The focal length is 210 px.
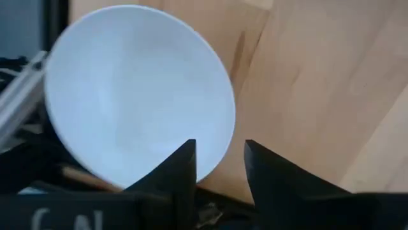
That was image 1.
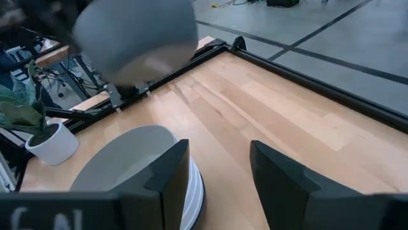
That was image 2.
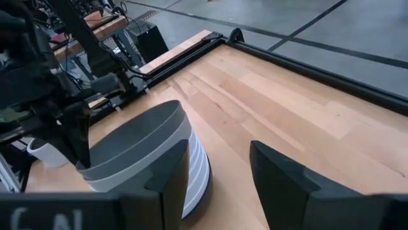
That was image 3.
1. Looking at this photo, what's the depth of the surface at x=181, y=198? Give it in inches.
The distance between the lens and the surface at x=181, y=198 is 3 inches.
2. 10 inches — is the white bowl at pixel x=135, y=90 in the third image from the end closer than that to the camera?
Yes.
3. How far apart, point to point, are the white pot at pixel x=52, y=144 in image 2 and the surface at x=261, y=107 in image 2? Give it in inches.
A string stretched from the white pot at pixel x=52, y=144 in image 2 to the surface at x=261, y=107 in image 2 would measure 21 inches.
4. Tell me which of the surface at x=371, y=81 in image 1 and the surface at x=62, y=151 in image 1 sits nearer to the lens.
Between the surface at x=371, y=81 in image 1 and the surface at x=62, y=151 in image 1, the one that comes first in depth is the surface at x=371, y=81 in image 1.
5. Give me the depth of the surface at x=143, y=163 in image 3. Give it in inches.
The surface at x=143, y=163 in image 3 sits 9 inches from the camera.
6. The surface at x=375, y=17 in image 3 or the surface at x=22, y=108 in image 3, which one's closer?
Of the surface at x=22, y=108 in image 3 and the surface at x=375, y=17 in image 3, the lower depth value goes to the surface at x=22, y=108 in image 3.
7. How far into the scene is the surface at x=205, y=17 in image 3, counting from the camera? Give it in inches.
Looking through the camera, the surface at x=205, y=17 in image 3 is about 147 inches away.
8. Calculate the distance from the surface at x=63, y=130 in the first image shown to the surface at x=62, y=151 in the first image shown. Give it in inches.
Taking depth into account, the surface at x=63, y=130 in the first image shown and the surface at x=62, y=151 in the first image shown are 4 inches apart.
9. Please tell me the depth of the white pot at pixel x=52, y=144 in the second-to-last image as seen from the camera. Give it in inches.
The depth of the white pot at pixel x=52, y=144 in the second-to-last image is 20 inches.
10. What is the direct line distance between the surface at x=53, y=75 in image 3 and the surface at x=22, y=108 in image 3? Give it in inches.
A straight line from the surface at x=53, y=75 in image 3 to the surface at x=22, y=108 in image 3 would be 2 inches long.
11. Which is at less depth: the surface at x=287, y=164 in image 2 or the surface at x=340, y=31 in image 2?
The surface at x=287, y=164 in image 2 and the surface at x=340, y=31 in image 2 differ in depth, and the closer of them is the surface at x=287, y=164 in image 2.
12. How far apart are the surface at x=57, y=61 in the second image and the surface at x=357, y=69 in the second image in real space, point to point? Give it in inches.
Straight-line distance, the surface at x=57, y=61 in the second image to the surface at x=357, y=69 in the second image: 99 inches.
